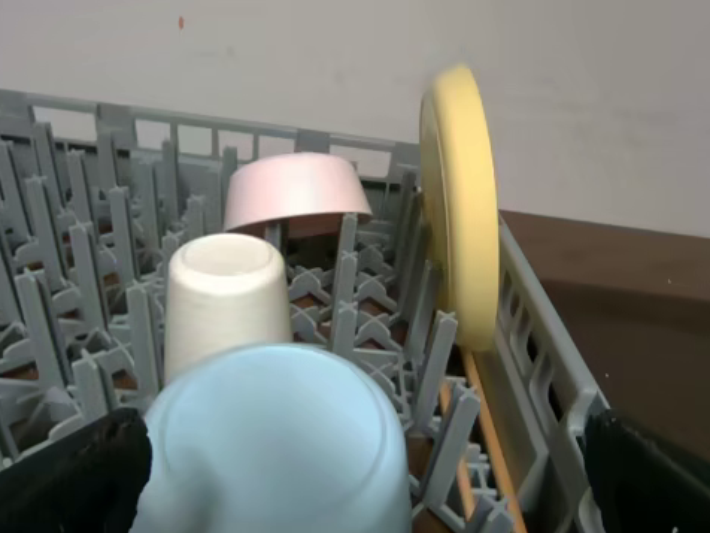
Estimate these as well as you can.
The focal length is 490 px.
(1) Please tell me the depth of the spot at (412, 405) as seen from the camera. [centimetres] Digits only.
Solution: 29.5
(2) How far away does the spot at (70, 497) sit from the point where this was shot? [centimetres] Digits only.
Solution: 7.0
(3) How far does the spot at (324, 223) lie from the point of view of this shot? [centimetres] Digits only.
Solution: 36.1
